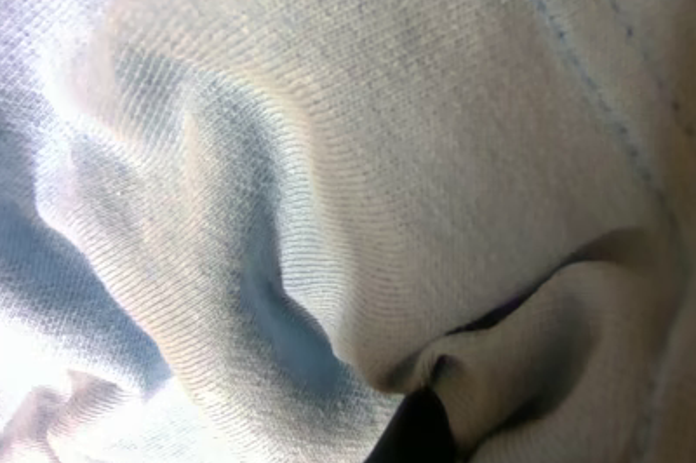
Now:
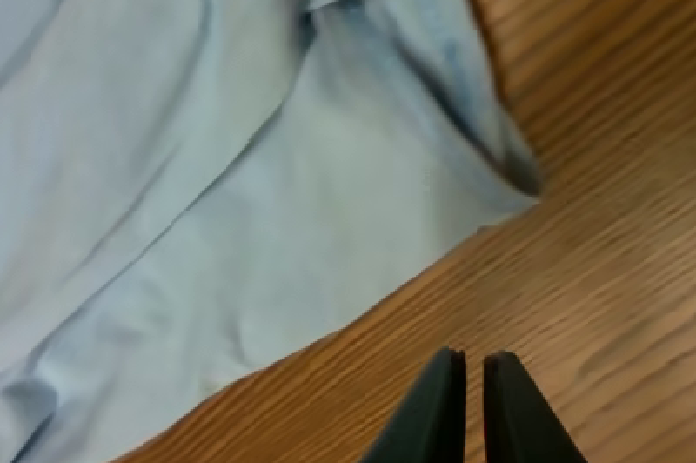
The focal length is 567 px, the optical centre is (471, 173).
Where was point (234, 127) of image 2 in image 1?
out of view
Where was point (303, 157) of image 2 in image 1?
out of view
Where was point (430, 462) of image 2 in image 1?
on the gripper
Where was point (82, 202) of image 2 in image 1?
out of view
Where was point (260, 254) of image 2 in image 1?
out of view
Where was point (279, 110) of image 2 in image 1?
out of view
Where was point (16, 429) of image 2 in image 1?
out of view
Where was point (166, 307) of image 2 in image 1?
out of view
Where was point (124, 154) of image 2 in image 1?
out of view
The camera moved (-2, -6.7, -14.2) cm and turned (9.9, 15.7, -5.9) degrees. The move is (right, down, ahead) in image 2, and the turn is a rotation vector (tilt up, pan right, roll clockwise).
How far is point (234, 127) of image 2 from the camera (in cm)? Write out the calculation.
In image 1: out of view, so can't triangulate
Depth by eye ≈ 18.4 cm
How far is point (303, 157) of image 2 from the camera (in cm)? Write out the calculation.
In image 1: out of view, so can't triangulate
Depth by eye ≈ 18.5 cm
